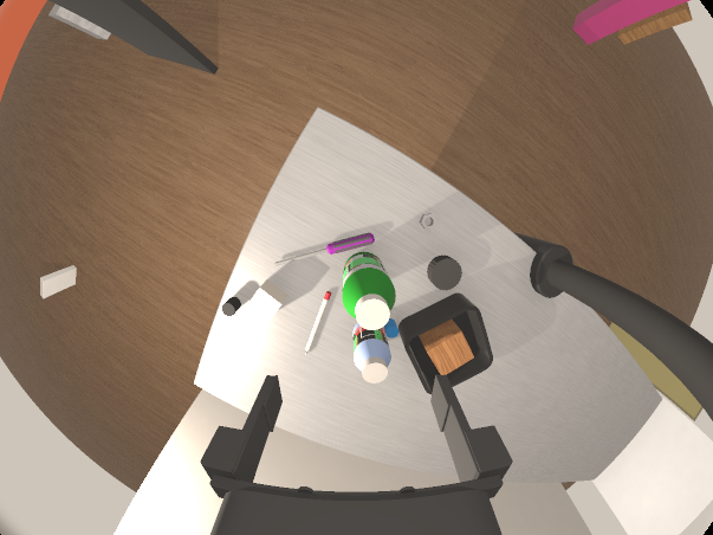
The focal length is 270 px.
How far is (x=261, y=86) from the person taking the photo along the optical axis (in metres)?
1.030

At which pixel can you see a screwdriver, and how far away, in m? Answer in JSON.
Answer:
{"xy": [337, 246], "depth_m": 0.350}

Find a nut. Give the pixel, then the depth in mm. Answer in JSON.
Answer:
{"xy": [432, 224], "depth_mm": 353}

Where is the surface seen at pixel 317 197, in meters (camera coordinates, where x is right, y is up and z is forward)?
(-0.051, 0.092, 0.348)

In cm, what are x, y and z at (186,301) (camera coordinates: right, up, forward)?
(-92.1, -18.1, 127.6)

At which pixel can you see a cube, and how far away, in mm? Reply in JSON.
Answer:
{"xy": [266, 301], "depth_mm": 343}

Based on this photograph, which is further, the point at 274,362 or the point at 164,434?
the point at 164,434

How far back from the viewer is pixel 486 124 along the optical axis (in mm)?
1102

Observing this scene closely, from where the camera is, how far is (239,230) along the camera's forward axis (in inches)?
47.11

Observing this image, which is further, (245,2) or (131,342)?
(131,342)

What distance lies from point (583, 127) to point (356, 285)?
5.940 ft

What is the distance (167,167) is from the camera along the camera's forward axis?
1.097 meters

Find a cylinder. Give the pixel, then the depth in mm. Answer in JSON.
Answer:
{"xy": [391, 328], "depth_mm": 369}

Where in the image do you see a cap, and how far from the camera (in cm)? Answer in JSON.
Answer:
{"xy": [443, 272], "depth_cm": 35.6}

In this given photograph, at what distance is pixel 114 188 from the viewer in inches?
43.18

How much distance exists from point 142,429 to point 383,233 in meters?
2.661

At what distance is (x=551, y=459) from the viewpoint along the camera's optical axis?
544mm

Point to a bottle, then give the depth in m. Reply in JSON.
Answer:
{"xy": [368, 290], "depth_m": 0.251}

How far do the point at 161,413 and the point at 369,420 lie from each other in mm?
2013

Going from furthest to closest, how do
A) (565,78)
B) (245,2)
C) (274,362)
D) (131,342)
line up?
(131,342)
(565,78)
(245,2)
(274,362)

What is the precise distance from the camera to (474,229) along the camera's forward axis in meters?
0.365

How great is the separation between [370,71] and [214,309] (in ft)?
4.608

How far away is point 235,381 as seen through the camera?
0.418 m
